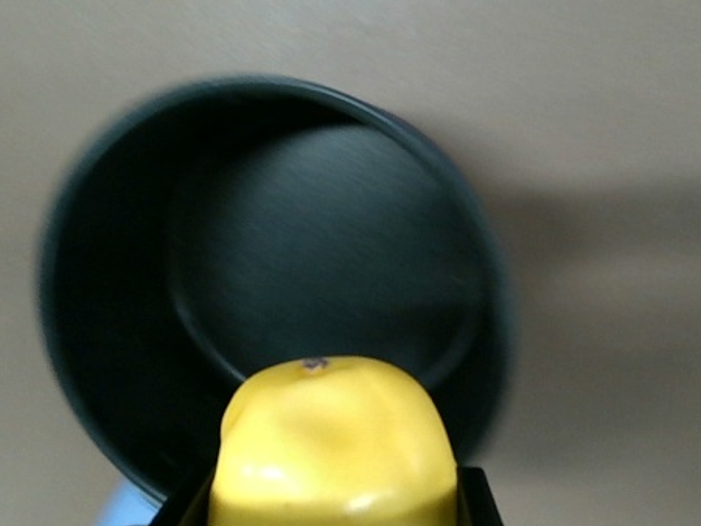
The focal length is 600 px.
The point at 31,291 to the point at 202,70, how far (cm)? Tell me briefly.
Looks like 15.2 centimetres.
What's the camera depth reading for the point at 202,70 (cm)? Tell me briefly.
About 27.7 centimetres.
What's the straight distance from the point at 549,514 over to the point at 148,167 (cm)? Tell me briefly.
Somewhere around 25.1 centimetres.
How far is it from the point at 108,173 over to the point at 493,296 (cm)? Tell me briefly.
15.6 centimetres or so.
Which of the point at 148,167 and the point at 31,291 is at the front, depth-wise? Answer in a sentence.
I'd say the point at 148,167.
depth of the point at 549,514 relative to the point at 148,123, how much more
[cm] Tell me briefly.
By about 8.0 centimetres.
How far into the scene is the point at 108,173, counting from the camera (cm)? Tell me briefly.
22.3 centimetres from the camera.
